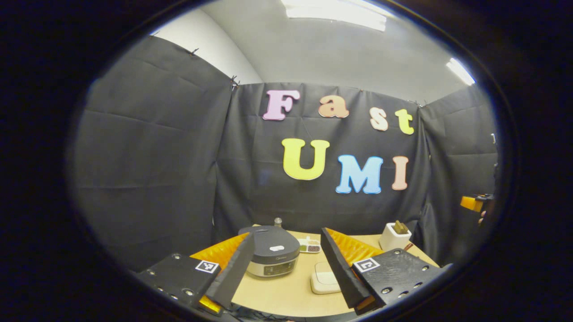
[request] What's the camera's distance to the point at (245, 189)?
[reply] Approx. 112.6 centimeters
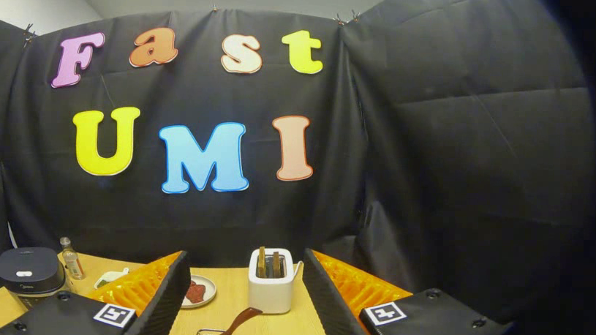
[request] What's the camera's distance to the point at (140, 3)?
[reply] Approx. 114.6 centimeters
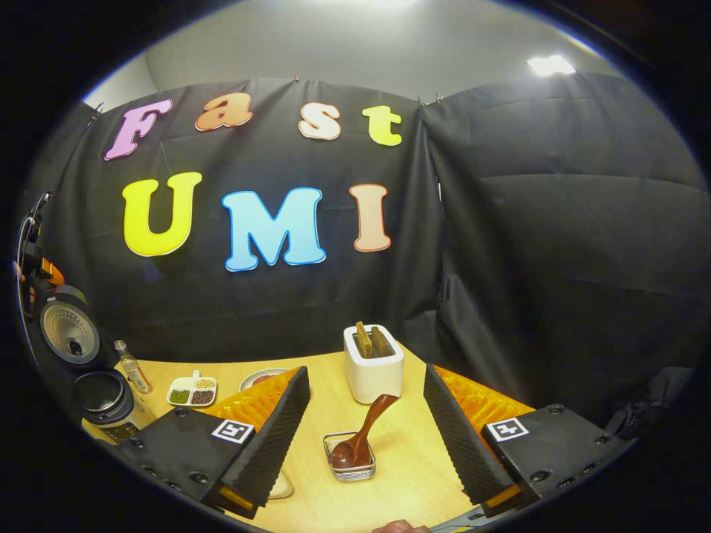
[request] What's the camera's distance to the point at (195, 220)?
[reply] Approx. 67.1 centimeters
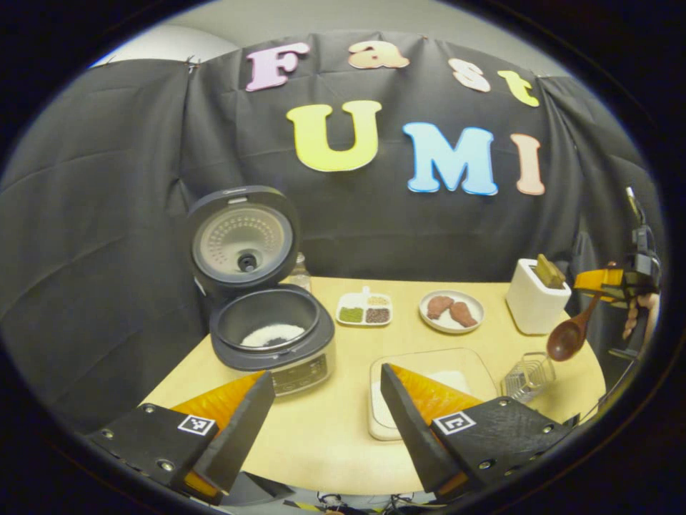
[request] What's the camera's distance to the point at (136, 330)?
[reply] Approx. 60.4 centimeters
